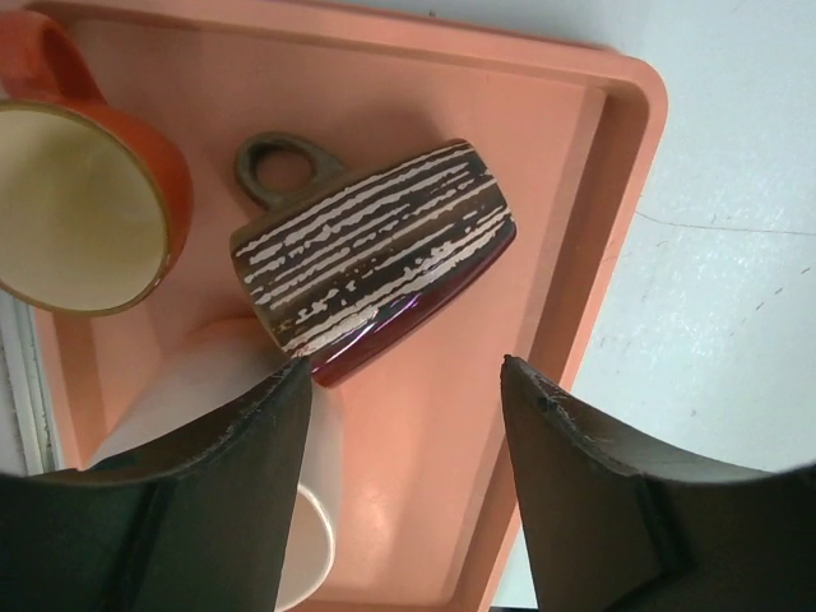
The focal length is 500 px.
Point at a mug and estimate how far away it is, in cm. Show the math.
Position in the image: (352, 258)
Edge pixels: (246, 292), (465, 143)
Size in the image = sqrt((465 - 246)^2 + (292 - 143)^2) = 265 px
Physical size ≈ 8.6 cm
Distance from the camera = focal length * physical size / size in the image = 500 * 8.6 / 265 = 16.2 cm
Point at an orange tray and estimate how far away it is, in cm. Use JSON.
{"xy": [565, 120], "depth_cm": 19.5}
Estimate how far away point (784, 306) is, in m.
0.26
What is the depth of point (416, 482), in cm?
28.0
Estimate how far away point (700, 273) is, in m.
0.25
